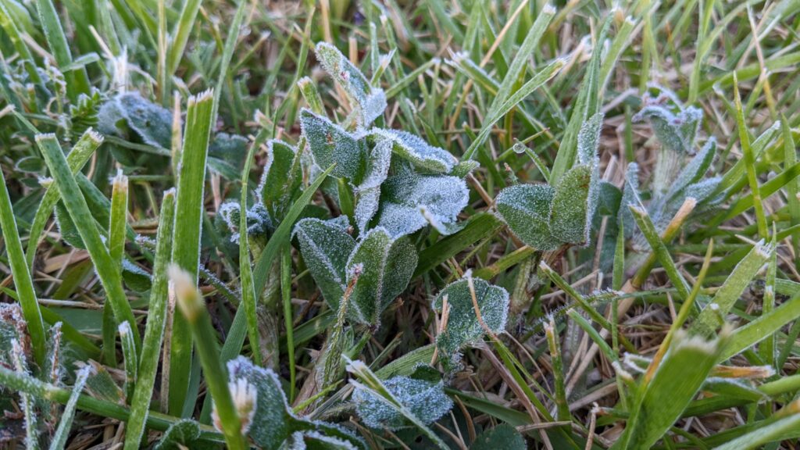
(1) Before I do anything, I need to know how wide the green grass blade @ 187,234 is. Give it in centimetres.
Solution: 0.4
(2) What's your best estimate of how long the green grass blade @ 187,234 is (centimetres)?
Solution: 4.5
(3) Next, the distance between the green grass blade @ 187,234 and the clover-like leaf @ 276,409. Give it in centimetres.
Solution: 2.7
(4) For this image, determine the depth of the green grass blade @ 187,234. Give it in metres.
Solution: 0.111
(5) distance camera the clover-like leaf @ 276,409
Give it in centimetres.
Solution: 10.3
